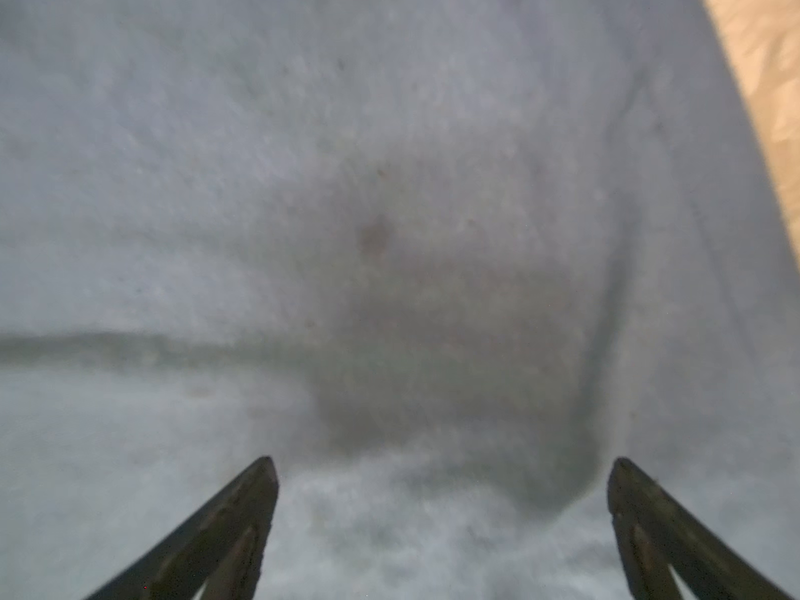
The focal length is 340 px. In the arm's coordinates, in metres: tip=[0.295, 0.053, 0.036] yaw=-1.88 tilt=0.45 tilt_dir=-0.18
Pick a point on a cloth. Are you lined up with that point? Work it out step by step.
Cloth: pixel (393, 243)
Where the gripper would land: (443, 449)
Offset right in the image ≈ -0.017 m
Offset up in the image ≈ 0.066 m
Image right, in the arm's axes = (cos(yaw), sin(yaw)) = (cos(-1.88), sin(-1.88)) = (-0.304, -0.953)
Image up, in the arm's axes = (-sin(yaw), cos(yaw)) = (0.953, -0.304)
Move = offset right × image right + offset up × image up = -0.017 × (-0.304, -0.953) + 0.066 × (0.953, -0.304) = (0.068, -0.004) m
Goal = tip + move = (0.295, 0.053) + (0.068, -0.004) = (0.363, 0.049) m
Length of the move = √(0.068² + (-0.004)²) = 0.068 m
Lined up (within 0.02 m)? 0.068 ≥ 0.02, so no
